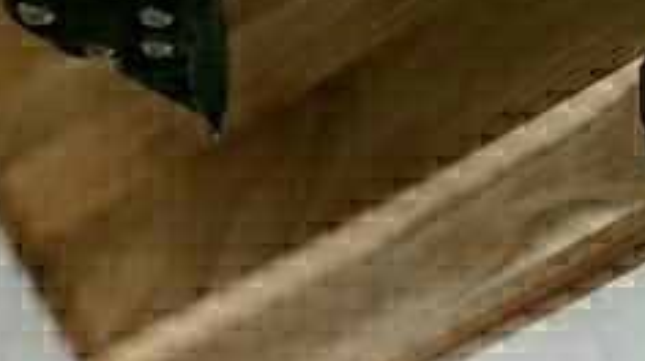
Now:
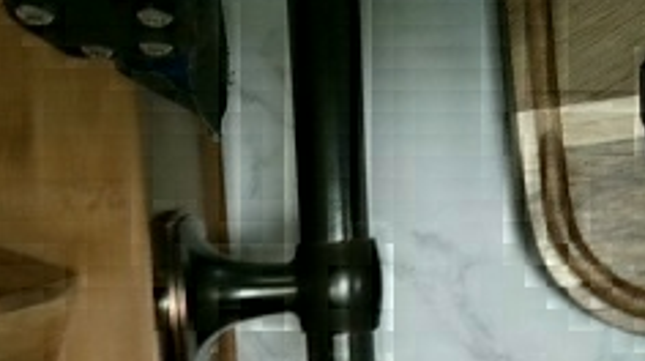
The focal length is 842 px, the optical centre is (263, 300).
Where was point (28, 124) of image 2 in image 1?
out of view
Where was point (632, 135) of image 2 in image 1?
[159, 355]
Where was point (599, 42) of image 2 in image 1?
[114, 307]
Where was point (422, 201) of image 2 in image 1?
out of view
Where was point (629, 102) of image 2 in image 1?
[148, 336]
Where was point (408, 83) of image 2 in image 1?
out of view
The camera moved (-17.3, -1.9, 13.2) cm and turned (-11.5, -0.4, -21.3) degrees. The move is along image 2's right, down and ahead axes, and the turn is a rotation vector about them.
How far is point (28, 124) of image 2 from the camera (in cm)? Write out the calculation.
In image 1: out of view, so can't triangulate
Estimated depth: about 21.2 cm
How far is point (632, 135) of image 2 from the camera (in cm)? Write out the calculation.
In image 1: (159, 355)
Lens distortion: small
Corrected for the turn = (159, 355) rotated by (11.5, 0.4, 21.3) degrees = (182, 148)
Disparity in x = 182 - 632 = -450 px
Pixels from centre = 182 - 263 = -81 px
Depth = (focal length * move right - pixels from centre * move ahead) / disparity = (842 * (-17.3) - (-81) * 13.2) / (-450) = (-14566.6 - (-1069.2)) / (-450) = -13497.4 / (-450) = 30.0 cm
